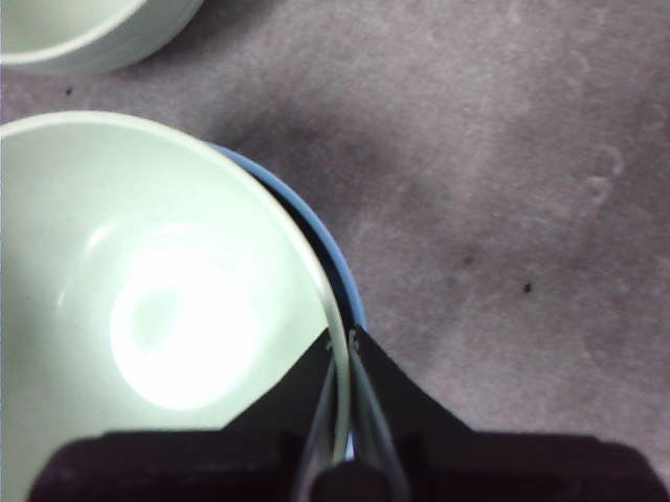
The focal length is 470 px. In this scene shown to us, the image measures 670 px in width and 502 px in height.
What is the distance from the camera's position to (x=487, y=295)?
184mm

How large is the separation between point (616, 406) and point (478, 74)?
13.6 cm

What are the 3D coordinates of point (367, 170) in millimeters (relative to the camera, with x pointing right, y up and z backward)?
(10, 32, -193)

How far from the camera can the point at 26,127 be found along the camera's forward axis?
116 millimetres

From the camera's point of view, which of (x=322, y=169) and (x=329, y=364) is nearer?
(x=329, y=364)

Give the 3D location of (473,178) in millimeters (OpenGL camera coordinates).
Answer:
(51, 28, -186)

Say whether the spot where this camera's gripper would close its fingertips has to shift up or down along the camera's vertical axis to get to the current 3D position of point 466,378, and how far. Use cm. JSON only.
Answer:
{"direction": "down", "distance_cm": 2.4}

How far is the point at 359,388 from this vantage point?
10.2cm

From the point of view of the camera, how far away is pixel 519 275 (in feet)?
0.597

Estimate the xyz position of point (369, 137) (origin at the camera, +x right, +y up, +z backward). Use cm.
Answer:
(1.1, 4.6, -19.3)

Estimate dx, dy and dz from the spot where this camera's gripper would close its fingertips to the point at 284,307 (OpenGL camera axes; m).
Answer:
(-0.019, 0.007, -0.022)

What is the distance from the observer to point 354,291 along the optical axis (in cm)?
14.8

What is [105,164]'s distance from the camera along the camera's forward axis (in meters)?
0.138

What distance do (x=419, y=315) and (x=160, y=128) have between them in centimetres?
11.8

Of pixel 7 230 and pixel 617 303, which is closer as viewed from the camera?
pixel 7 230

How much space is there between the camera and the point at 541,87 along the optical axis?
0.600 feet

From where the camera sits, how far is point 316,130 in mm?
197

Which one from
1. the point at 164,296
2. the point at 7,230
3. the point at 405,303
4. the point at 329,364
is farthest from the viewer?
the point at 405,303

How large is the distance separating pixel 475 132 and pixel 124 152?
0.127 metres

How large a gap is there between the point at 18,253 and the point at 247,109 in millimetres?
102

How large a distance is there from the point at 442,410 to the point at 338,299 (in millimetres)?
53

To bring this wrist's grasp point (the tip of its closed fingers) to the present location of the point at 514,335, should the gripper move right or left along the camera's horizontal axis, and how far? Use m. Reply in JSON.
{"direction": "right", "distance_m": 0.066}

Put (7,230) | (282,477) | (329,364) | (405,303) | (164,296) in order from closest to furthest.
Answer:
(282,477) → (329,364) → (7,230) → (164,296) → (405,303)

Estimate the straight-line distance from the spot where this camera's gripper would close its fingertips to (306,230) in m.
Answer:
0.037

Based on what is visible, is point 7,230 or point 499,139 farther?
point 499,139

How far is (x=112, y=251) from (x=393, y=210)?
10.4 centimetres

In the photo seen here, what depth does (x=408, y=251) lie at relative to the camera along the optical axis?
0.621ft
